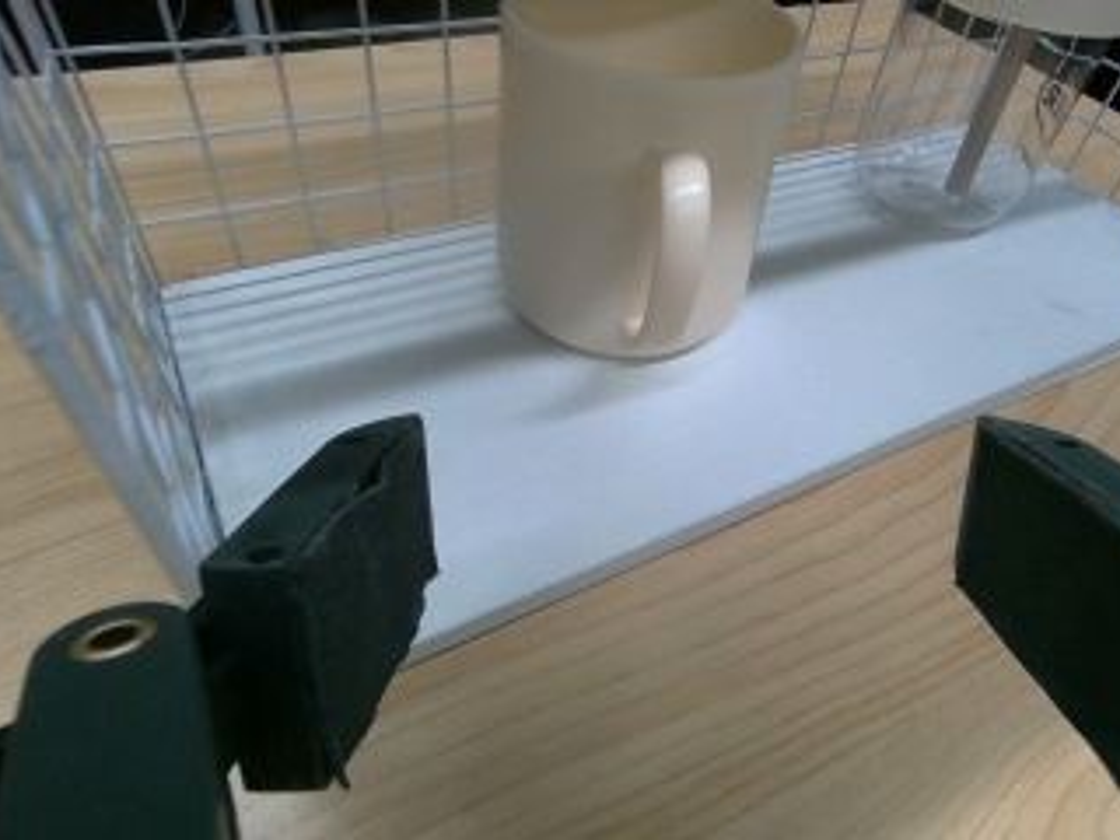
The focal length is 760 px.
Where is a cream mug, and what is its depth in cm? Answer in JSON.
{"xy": [638, 180], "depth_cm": 19.1}
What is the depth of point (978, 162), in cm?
28.5
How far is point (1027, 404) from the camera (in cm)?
27.6
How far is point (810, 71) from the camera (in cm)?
45.6
